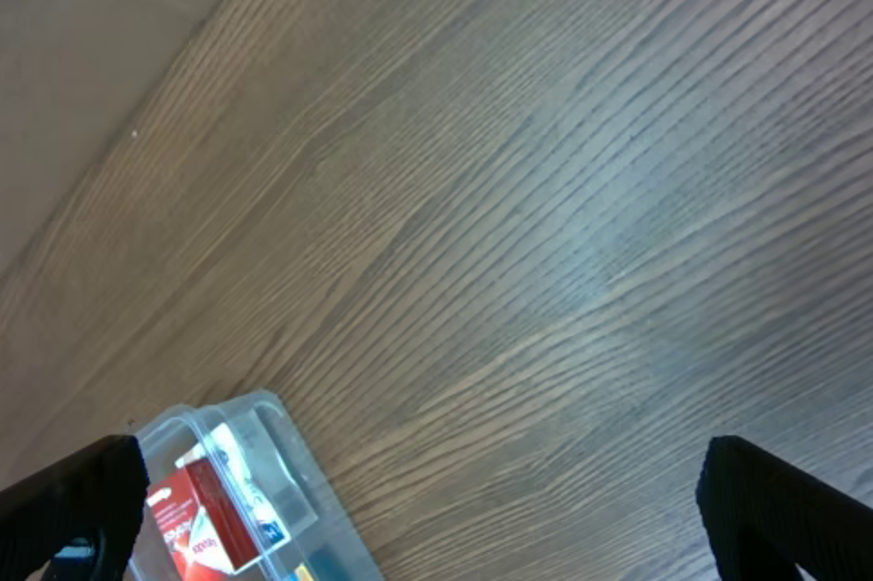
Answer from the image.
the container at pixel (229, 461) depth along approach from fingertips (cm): 25.0
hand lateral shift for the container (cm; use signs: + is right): -13.6
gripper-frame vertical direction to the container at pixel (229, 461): down
